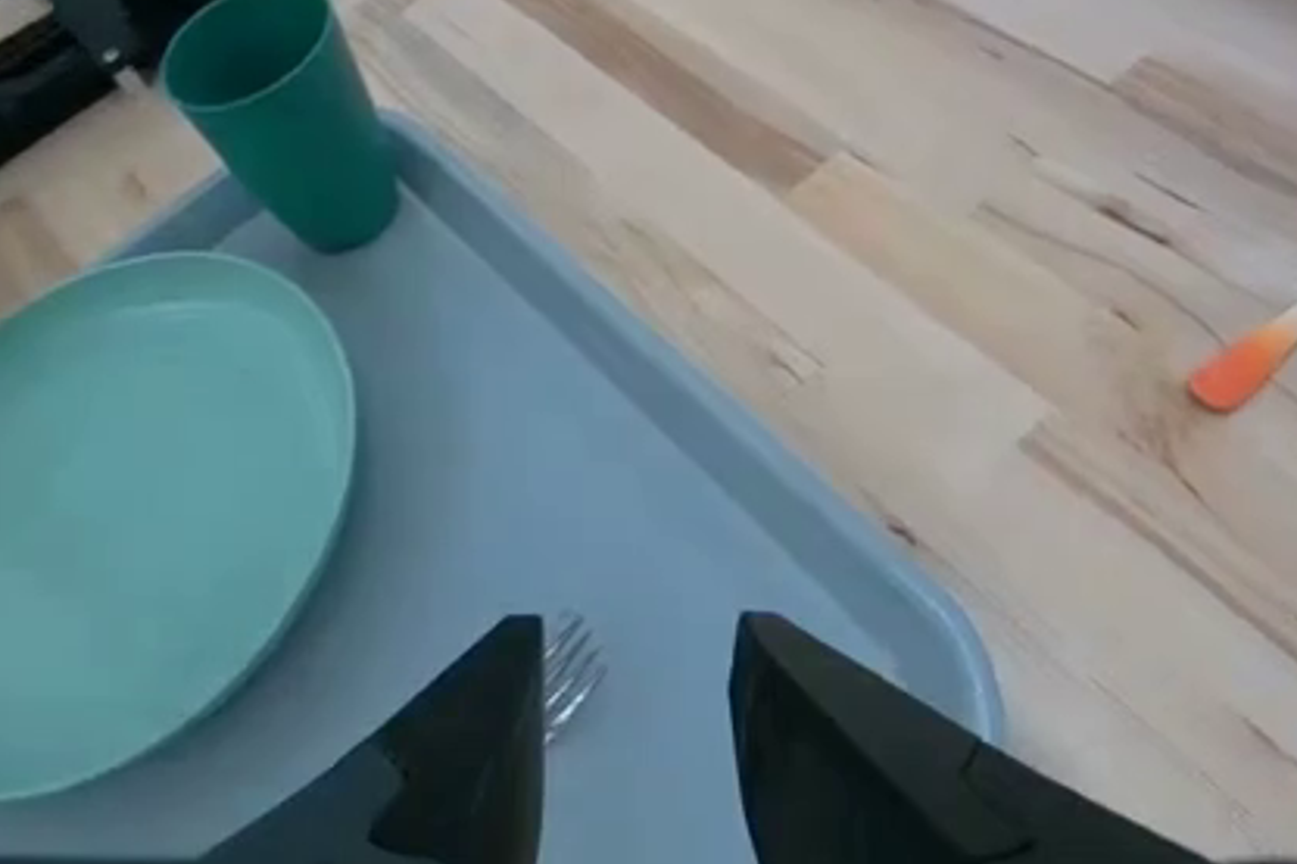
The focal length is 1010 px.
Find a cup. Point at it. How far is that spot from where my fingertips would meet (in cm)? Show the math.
Where the fingertips would meet: pixel (645, 661), depth ≈ 10.9 cm
Cup: pixel (285, 116), depth ≈ 41.3 cm
Ahead = object depth - fingertip depth = 41.3 - 10.9 = 30.4 cm
Right of the fingertips ≈ -11.8 cm
Down from the fingertips ≈ -17.1 cm
Straight-line distance = √(ahead² + right² + down²) = √(30.4² + (-11.8)² + (-17.1)²) = 36.8 cm
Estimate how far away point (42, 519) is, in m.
0.458
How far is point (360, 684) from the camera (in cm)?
37.7
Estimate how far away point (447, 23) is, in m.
0.560
